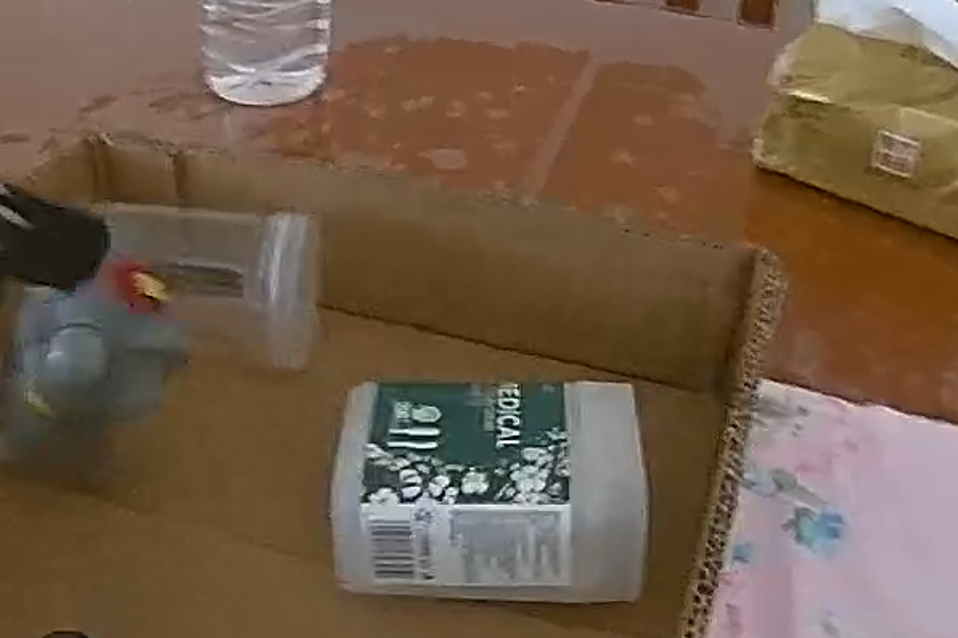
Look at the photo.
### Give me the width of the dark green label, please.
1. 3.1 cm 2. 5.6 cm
2.

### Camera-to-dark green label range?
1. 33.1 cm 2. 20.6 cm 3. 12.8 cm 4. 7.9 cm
1.

